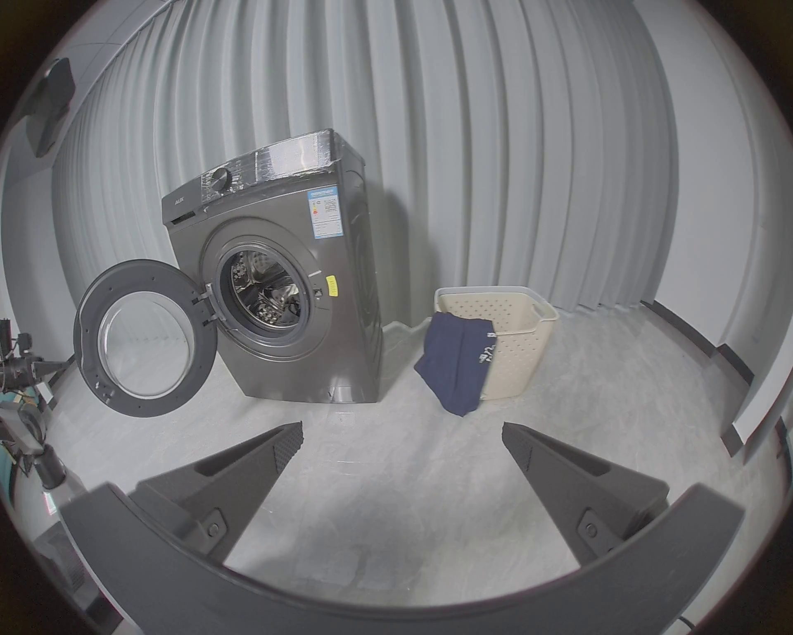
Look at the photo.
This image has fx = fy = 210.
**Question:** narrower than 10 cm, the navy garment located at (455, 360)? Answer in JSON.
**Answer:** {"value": false}

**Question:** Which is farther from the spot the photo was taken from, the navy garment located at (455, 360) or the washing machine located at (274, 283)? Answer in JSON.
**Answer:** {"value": "washing machine"}

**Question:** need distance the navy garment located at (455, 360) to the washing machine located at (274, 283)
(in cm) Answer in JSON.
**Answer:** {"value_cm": 79.7}

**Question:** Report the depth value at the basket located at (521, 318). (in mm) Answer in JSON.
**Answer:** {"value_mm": 792}

